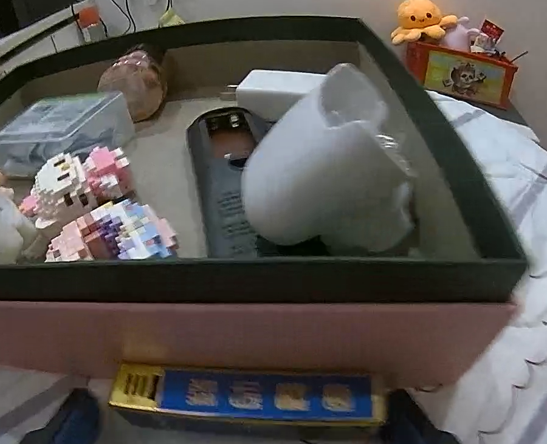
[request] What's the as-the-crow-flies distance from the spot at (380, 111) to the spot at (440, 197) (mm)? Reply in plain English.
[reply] The spot at (380, 111) and the spot at (440, 197) sit about 37 mm from each other.
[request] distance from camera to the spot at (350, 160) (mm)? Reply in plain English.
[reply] Relative to the camera, the spot at (350, 160) sits at a depth of 97 mm.
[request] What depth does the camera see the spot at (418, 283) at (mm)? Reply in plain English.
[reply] In camera coordinates, the spot at (418, 283) has a depth of 75 mm.
